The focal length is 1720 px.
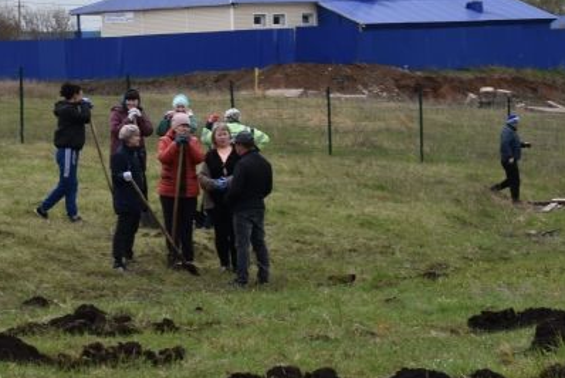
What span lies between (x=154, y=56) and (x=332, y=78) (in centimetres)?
824

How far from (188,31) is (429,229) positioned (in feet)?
176

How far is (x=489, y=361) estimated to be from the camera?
44.1 ft

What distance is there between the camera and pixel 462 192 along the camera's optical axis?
3150 cm

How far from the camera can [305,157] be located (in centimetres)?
3511

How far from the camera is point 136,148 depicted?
19.5 m

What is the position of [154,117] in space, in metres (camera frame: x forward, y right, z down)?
(43.76, -3.27, -1.83)

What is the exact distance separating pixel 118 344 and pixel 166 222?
6.31 m

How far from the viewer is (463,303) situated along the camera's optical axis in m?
17.7

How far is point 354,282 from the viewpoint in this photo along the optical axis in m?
20.5

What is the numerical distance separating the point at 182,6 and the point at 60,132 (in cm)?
5821

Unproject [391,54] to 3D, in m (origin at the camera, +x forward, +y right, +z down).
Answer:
(70.86, 4.44, -5.48)

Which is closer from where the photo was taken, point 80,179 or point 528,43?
point 80,179

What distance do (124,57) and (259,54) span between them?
18.4ft

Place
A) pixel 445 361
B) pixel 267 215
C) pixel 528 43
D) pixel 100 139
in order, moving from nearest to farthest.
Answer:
pixel 445 361 → pixel 267 215 → pixel 100 139 → pixel 528 43

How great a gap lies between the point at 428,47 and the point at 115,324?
56399mm

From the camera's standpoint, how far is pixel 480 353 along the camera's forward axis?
14.0 metres

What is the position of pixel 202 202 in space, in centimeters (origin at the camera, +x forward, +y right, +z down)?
(2082, -97, 16)

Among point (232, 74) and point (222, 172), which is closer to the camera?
point (222, 172)

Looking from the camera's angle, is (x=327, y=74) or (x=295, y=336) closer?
(x=295, y=336)

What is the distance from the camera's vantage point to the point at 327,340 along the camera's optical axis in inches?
596

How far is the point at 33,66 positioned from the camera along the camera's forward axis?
234 ft

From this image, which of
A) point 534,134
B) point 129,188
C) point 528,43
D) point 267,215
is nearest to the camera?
point 129,188
